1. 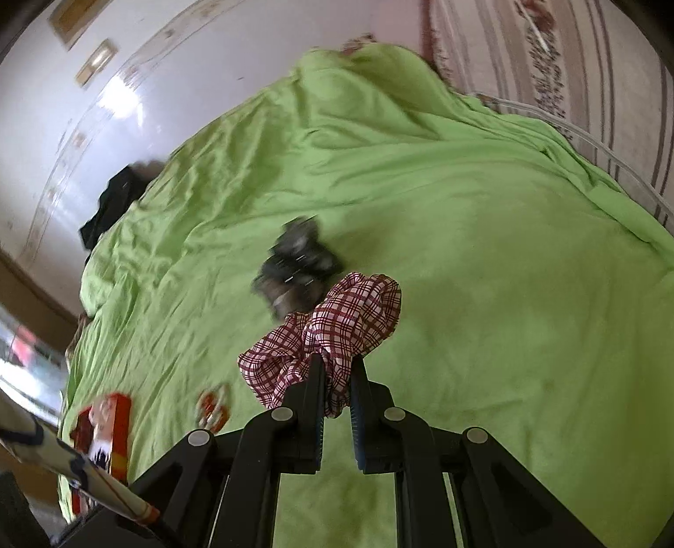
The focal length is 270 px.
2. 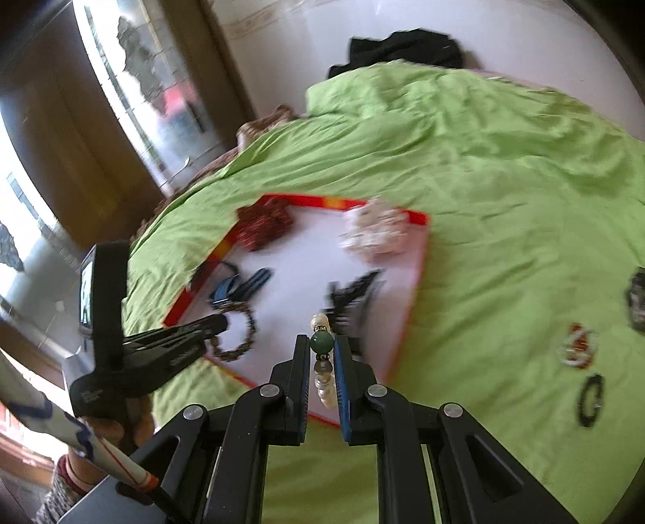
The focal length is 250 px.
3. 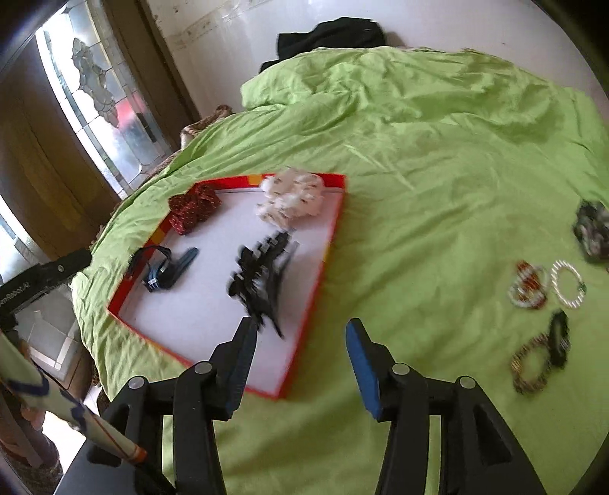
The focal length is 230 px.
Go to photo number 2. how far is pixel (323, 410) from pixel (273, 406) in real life 14.8 centimetres.
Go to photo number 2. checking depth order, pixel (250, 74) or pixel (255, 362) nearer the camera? Pixel (255, 362).
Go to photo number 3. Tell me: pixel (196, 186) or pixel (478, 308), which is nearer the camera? Pixel (478, 308).
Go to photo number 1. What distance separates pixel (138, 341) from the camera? 42.1 centimetres.
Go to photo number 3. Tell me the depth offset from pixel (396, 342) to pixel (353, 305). 3.0 centimetres.
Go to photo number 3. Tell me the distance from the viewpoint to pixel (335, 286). 21.9 centimetres.
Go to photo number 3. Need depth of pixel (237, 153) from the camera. 46.0 centimetres.
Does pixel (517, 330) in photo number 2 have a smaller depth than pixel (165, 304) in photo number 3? Yes.
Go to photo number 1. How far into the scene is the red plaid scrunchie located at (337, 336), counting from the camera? 11.2 centimetres.
